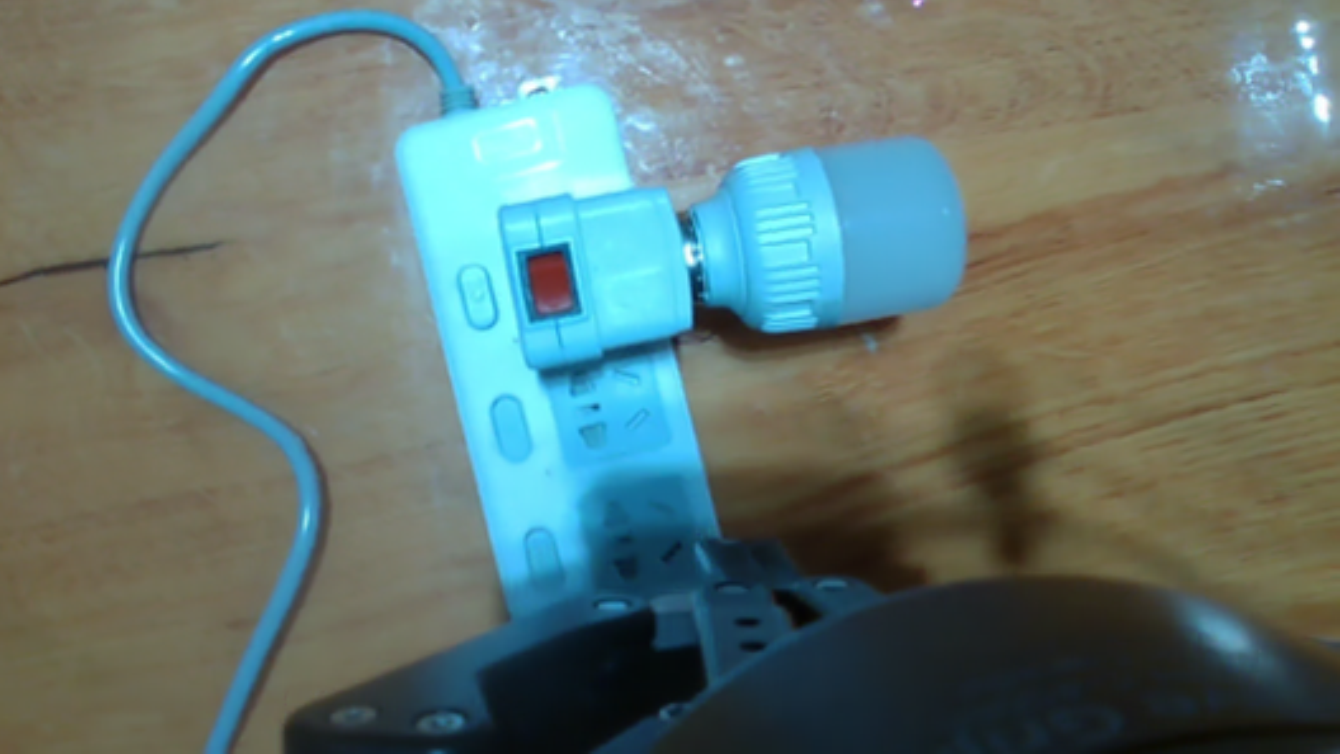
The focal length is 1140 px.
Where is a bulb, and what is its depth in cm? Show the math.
Position in the image: (823, 234)
Opposite edges: (685, 254), (962, 221)
Span in pixels = √((962 − 685)² + (254 − 221)²) = 279 px
Physical span ≈ 7.1 cm
Depth = focal length × physical span ÷ span in pixels = 1140 × 7.1 ÷ 279 = 29.0 cm
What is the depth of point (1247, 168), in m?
0.379
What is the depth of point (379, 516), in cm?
38.7
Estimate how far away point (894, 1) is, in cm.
38.3
